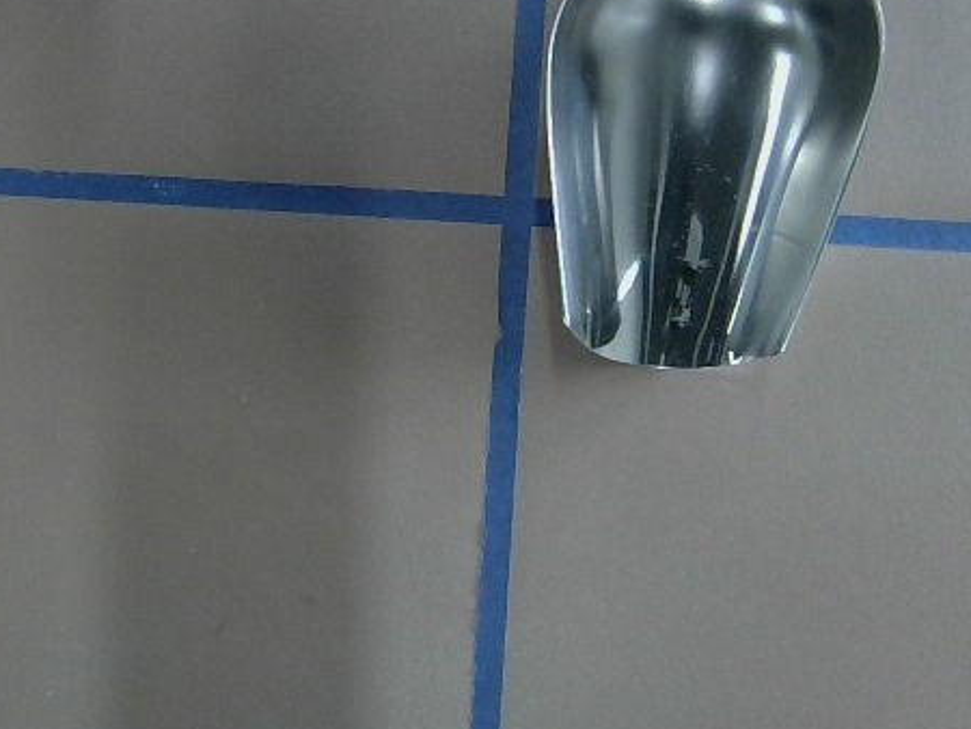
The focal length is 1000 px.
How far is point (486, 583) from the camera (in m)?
0.34
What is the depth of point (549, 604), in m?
0.34
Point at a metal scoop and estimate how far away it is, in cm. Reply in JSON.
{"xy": [717, 130], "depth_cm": 30.4}
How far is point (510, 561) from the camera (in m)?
0.34
